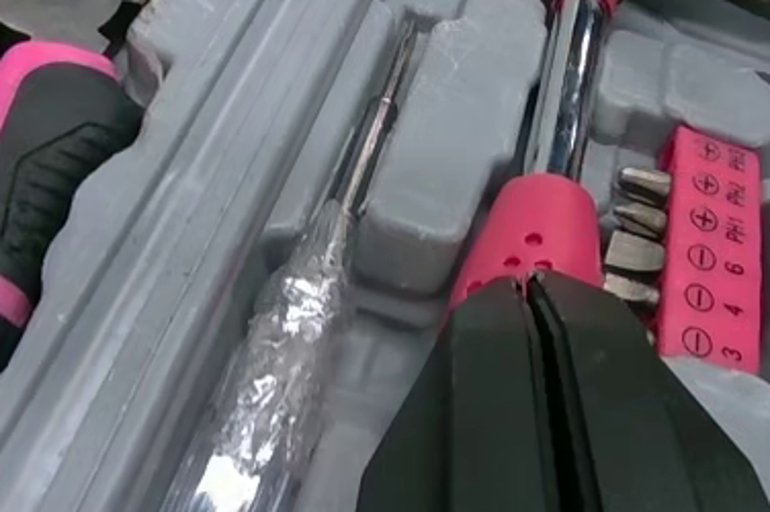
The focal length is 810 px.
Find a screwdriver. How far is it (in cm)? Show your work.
Pixel: (246, 463)
Opposite edges: (231, 366), (323, 407)
Apparent span = √((323 − 231)² + (407 − 366)²) = 101 px
Actual span ≈ 1.3 cm
Depth = focal length × actual span ÷ apparent span = 810 × 1.3 ÷ 101 = 10.4 cm
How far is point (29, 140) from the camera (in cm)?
11.1
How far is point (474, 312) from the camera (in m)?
0.088
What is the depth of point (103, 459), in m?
0.088
